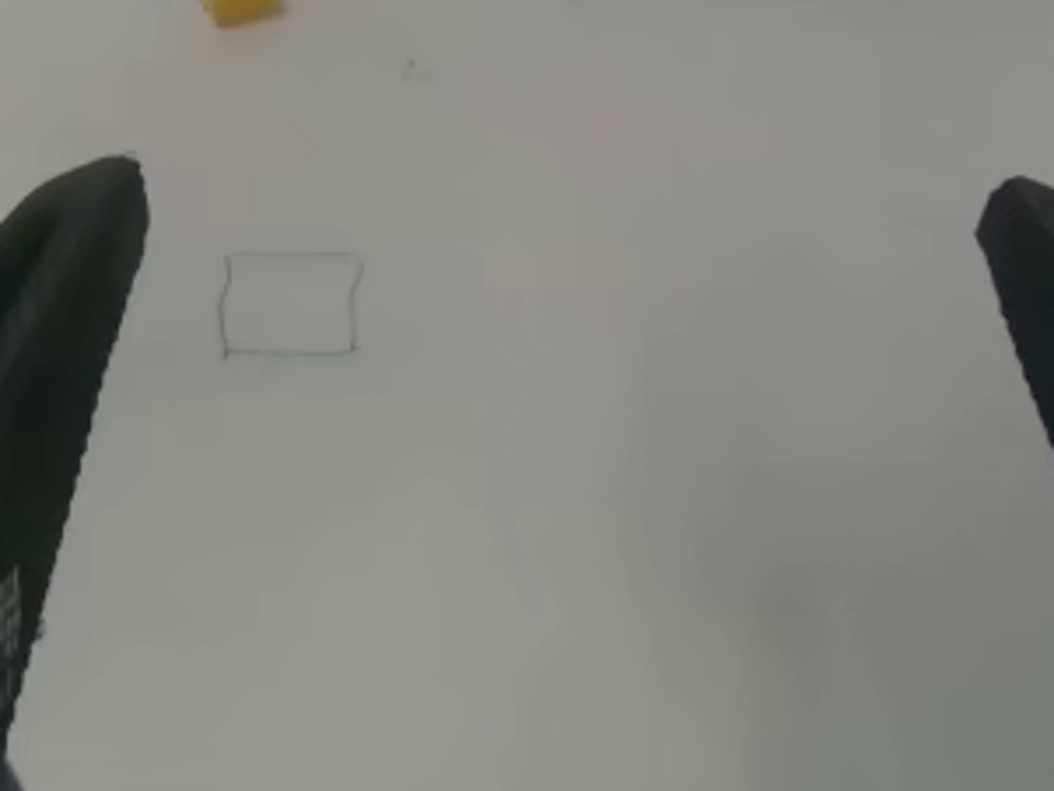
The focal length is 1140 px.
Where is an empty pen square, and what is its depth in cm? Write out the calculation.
Location: (295, 306)
Edges: (218, 304), (351, 304)
Apparent span = 351 - 218 = 133 px
True span ≈ 4.8 cm
Depth = focal length * true span / apparent span = 1140 * 4.8 / 133 = 41.1 cm
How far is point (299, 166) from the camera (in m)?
0.459
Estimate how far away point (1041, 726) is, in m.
0.302
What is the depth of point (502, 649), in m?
0.320
